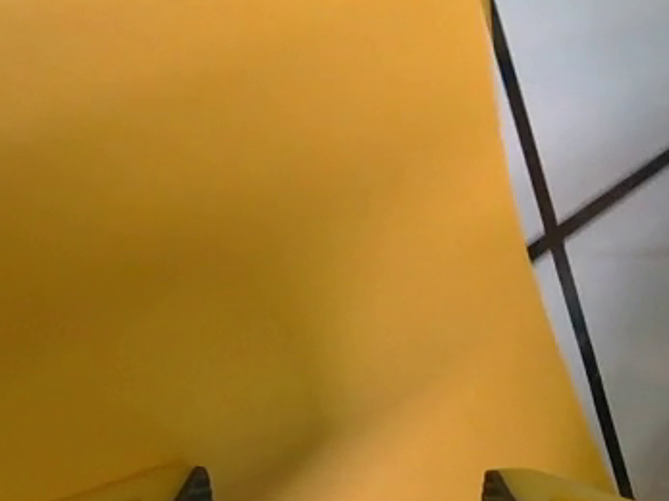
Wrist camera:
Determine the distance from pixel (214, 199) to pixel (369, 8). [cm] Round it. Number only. 4
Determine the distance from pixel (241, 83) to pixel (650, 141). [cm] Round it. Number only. 10
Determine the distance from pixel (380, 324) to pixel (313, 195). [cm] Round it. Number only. 2
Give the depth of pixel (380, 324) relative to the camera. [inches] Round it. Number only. 5
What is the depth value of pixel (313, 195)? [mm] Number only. 108
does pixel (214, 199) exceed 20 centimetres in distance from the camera No
